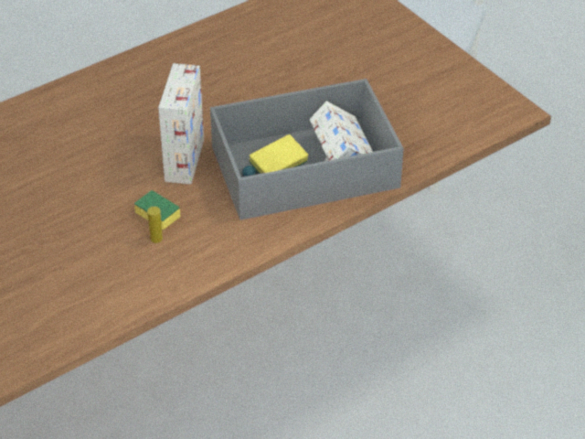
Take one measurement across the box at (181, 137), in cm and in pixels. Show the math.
Real size: about 27.3 cm
Endpoints: (178, 64), (184, 183)
Size in the image = sqrt((184 - 178)^2 + (183 - 64)^2) = 119 px
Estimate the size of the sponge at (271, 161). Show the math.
Real size: about 11.8 cm
Endpoints: (256, 169), (300, 147)
Size in the image = sqrt((300 - 256)^2 + (169 - 147)^2) = 49 px
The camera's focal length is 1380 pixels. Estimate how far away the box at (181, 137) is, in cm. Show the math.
Distance from the camera = focal length * real size / size in the image = 1380 * 27.3 / 119 = 316.6 cm
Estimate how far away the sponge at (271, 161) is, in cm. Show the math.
Distance from the camera = focal length * real size / size in the image = 1380 * 11.8 / 49 = 332.3 cm
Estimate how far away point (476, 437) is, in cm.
363.6
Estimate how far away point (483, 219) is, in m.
4.226
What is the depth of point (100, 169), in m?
3.209
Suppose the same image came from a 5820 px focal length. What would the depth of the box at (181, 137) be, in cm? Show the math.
Distance from the camera = focal length * real size / size in the image = 5820 * 27.3 / 119 = 1335.2 cm
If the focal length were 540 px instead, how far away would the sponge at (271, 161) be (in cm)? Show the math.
Distance from the camera = focal length * real size / size in the image = 540 * 11.8 / 49 = 130.0 cm
